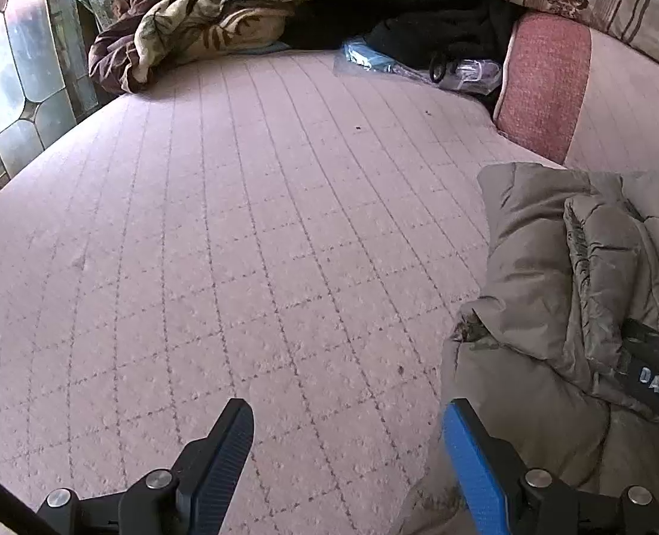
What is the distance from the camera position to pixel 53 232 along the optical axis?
0.848 ft

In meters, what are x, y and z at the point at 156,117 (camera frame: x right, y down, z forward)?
(-0.211, -0.188, 0.388)

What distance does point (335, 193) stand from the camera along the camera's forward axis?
0.966ft

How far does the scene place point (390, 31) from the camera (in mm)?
448

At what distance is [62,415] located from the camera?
155 millimetres

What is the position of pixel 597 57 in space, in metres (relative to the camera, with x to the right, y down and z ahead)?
(0.351, -0.302, 0.336)

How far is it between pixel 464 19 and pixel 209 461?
0.628m

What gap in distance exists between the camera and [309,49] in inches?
20.45

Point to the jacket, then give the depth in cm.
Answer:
(548, 328), 16.0 cm

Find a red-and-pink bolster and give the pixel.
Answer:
[548, 83]

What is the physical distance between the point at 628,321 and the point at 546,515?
0.157m

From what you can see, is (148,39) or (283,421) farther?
(148,39)

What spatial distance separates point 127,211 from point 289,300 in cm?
17.2

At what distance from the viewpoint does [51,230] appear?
0.854 ft

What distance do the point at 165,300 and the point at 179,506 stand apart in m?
0.172

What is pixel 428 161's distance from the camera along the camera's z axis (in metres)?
0.341

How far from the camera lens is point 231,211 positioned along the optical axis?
27.5 cm

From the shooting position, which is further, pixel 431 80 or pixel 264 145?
pixel 431 80

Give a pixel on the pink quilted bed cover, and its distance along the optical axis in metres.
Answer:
(207,245), 0.250 metres

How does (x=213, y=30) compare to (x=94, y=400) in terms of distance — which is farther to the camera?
(x=213, y=30)
